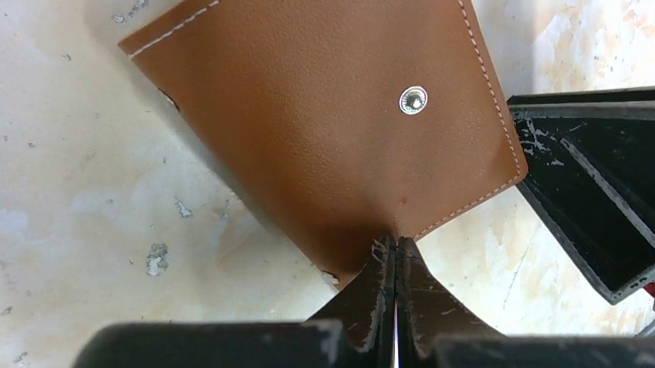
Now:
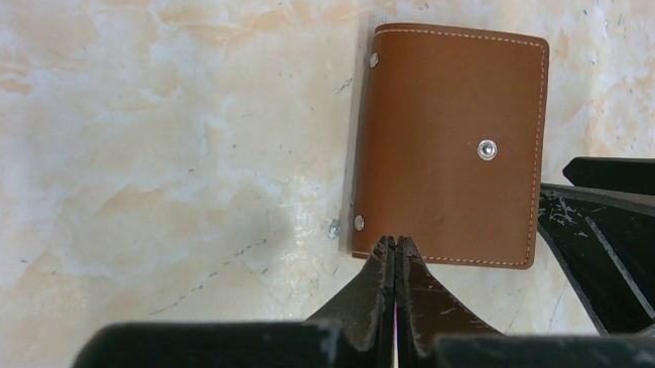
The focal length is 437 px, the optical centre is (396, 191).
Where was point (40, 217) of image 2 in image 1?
out of view
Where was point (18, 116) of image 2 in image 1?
out of view
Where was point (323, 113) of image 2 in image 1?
[98, 63]
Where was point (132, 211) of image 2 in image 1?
out of view
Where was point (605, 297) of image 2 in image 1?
moved
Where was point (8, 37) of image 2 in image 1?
out of view
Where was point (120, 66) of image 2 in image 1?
out of view
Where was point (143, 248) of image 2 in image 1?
out of view
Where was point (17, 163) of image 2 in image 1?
out of view
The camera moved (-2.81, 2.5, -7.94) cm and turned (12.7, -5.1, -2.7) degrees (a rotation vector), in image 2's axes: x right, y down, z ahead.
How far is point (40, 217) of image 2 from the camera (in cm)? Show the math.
Match in image 1: out of view, so can't triangulate
Estimated depth ≈ 13.7 cm
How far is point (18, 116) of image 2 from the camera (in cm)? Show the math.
Match in image 1: out of view, so can't triangulate
Estimated depth ≈ 13.4 cm
